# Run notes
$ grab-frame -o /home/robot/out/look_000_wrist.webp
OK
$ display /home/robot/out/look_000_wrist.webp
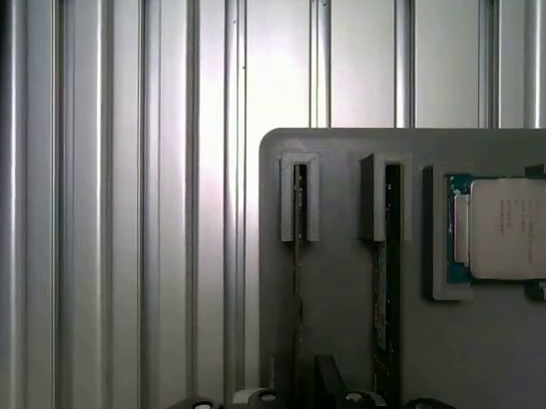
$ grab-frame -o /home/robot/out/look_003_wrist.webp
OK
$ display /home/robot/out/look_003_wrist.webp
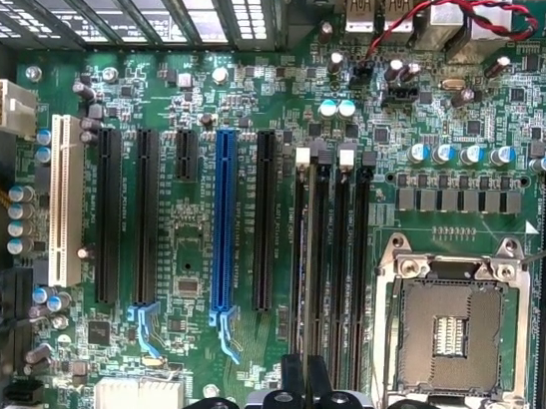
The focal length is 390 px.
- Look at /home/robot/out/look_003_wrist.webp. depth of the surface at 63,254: 19.4 cm
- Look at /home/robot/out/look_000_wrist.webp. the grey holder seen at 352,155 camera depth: 17.6 cm
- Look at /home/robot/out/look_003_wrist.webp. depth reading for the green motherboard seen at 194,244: 20.6 cm
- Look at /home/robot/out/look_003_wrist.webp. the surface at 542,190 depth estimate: 19.7 cm
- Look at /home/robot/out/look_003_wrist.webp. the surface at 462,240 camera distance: 19.8 cm
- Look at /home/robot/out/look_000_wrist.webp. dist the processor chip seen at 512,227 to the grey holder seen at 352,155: 7.3 cm
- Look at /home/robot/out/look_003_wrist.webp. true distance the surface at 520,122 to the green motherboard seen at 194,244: 17.8 cm
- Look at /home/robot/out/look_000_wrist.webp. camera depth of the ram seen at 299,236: 15.7 cm
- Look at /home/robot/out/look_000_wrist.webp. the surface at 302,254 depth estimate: 17.5 cm
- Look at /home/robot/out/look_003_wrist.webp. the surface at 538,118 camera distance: 19.8 cm
